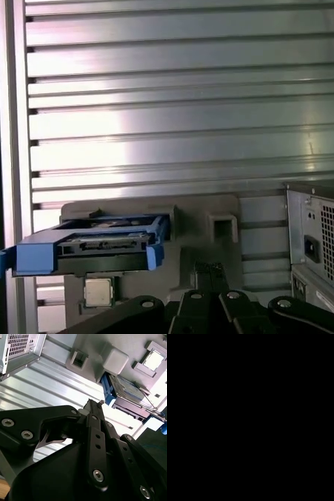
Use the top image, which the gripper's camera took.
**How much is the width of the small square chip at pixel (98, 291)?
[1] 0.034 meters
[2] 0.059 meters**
1

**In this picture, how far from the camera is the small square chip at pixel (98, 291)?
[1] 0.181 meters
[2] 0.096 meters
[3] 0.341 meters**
3

